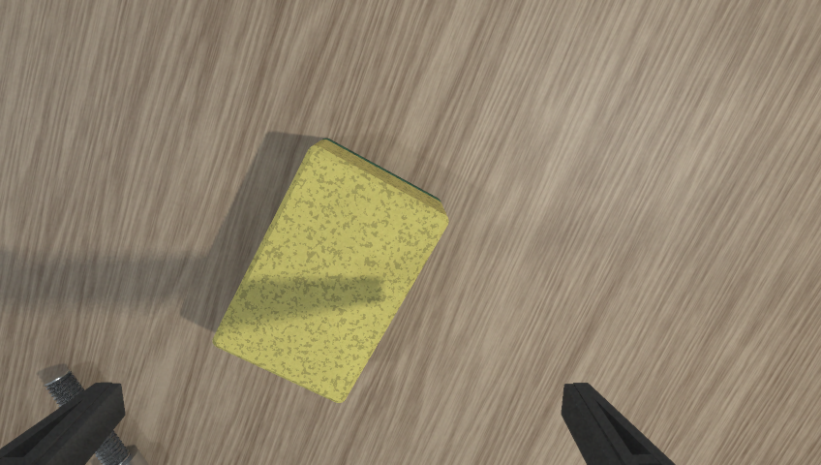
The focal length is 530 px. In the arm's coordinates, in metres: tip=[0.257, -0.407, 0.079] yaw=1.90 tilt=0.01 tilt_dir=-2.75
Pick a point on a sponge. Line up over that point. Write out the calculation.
Sponge: at (331, 270)
Going straight down, the gripper lands at: (364, 281)
Gap right in the picture ≈ -0.012 m
Gap up in the picture ≈ 0.004 m
Picture right, in the arm's axes = (cos(yaw), sin(yaw)) = (cos(1.90), sin(1.90)) = (-0.323, 0.946)
Picture up, in the arm's axes = (-sin(yaw), cos(yaw)) = (-0.946, -0.323)
Move = gap right · picture right + gap up · picture up = -0.012 · (-0.323, 0.946) + 0.004 · (-0.946, -0.323) = (0.000, -0.013) m
Target = tip + move = (0.257, -0.407) + (0.000, -0.013) = (0.257, -0.420) m
Length of the move = √(0.000² + (-0.013)²) = 0.013 m
Lined up before moving (within 0.02 m)? 0.013 < 0.02, so yes
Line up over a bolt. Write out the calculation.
Bolt: at (113, 444)
Going straight down, the gripper lands at: (364, 281)
Gap right in the picture ≈ -0.117 m
Gap up in the picture ≈ -0.090 m
Picture right, in the arm's axes = (cos(yaw), sin(yaw)) = (cos(1.90), sin(1.90)) = (-0.323, 0.946)
Picture up, in the arm's axes = (-sin(yaw), cos(yaw)) = (-0.946, -0.323)
Move = gap right · picture right + gap up · picture up = -0.117 · (-0.323, 0.946) + (-0.090) · (-0.946, -0.323) = (0.123, -0.082) m
Target = tip + move = (0.257, -0.407) + (0.123, -0.082) = (0.380, -0.489) m
Length of the move = √(0.123² + (-0.082)²) = 0.148 m
Lined up before moving (within 0.02 m)? 0.148 ≥ 0.02, so no
